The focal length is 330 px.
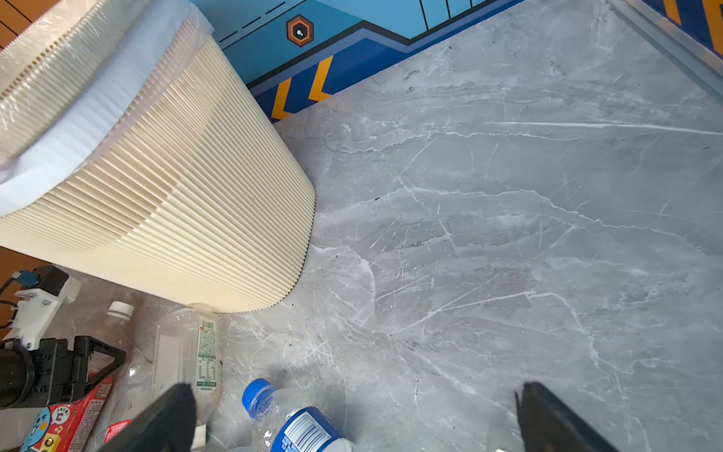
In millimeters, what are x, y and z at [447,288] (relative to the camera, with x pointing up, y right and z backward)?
(-59, 86, -339)

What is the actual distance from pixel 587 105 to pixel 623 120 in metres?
0.040

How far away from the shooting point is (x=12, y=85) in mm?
339

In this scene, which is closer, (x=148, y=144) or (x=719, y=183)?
(x=148, y=144)

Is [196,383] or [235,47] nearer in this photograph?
[196,383]

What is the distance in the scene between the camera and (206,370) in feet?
1.234

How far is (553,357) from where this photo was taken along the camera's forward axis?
0.911 ft

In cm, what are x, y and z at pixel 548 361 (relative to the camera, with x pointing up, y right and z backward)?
(-10.3, 15.3, -27.8)

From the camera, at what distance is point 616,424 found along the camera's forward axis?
24.5 centimetres

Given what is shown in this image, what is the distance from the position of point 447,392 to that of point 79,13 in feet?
1.709

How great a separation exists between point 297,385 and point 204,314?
0.470 feet

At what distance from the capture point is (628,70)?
37.0 cm

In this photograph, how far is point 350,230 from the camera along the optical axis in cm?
42.4

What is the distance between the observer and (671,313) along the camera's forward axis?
10.24 inches

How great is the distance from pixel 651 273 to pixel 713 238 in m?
0.053

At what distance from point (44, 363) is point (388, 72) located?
22.97 inches

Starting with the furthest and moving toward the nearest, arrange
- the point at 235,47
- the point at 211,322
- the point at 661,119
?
1. the point at 235,47
2. the point at 211,322
3. the point at 661,119

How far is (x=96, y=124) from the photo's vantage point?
20.4 centimetres

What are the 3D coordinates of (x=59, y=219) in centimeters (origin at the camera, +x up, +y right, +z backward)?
(0.5, -21.1, -22.7)

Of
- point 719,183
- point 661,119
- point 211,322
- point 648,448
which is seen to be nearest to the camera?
point 648,448

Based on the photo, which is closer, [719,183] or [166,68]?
[166,68]

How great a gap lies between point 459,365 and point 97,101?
0.333 metres

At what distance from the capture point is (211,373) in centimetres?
38.0
